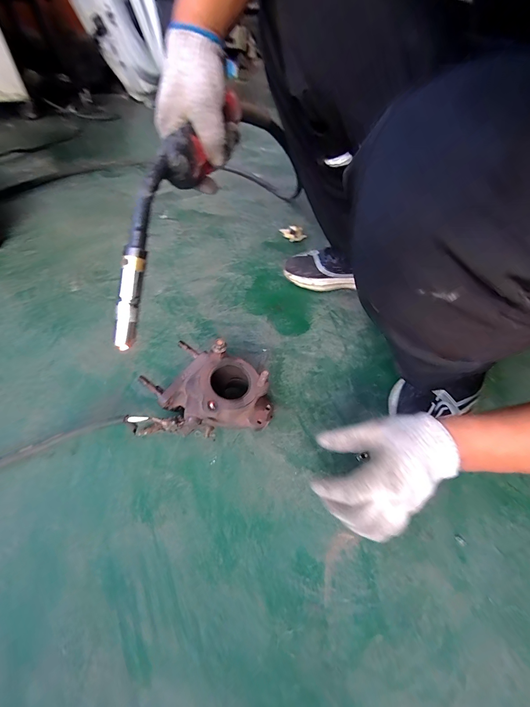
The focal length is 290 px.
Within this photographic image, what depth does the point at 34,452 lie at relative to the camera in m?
0.398

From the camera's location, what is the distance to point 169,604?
1.039 ft

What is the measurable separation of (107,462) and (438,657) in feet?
1.442

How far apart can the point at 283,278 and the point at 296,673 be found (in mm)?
643

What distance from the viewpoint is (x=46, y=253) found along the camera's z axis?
707 mm

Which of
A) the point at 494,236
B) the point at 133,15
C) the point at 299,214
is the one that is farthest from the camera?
the point at 133,15

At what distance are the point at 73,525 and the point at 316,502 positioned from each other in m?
0.304

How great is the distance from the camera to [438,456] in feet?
1.019

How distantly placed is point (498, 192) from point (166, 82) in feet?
1.178

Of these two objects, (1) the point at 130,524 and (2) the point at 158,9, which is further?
(2) the point at 158,9

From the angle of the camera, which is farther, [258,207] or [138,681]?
[258,207]

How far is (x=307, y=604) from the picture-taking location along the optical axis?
322 mm

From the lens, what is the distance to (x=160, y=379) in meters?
0.502

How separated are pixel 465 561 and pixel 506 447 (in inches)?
6.51

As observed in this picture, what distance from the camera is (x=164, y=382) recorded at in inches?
19.68

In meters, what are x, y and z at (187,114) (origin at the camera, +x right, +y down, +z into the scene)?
(-0.087, -0.268, 0.328)

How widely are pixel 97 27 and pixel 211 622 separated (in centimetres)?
230.9

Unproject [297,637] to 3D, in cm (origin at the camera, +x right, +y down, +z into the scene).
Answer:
(3.4, 29.6, 30.5)

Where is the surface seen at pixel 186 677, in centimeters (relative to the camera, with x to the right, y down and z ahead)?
(-7.6, 31.3, 28.2)

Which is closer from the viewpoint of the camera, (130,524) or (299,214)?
(130,524)

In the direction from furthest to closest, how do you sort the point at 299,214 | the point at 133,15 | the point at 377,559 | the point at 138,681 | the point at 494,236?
1. the point at 133,15
2. the point at 299,214
3. the point at 377,559
4. the point at 138,681
5. the point at 494,236

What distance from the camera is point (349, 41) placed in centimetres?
34.2

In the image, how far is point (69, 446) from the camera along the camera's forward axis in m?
0.414
